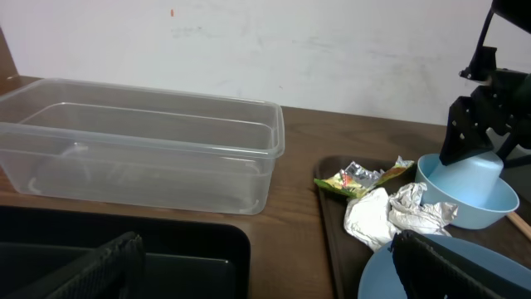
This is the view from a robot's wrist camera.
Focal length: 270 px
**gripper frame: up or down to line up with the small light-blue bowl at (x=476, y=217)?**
down

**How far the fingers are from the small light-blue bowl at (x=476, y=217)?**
341 mm

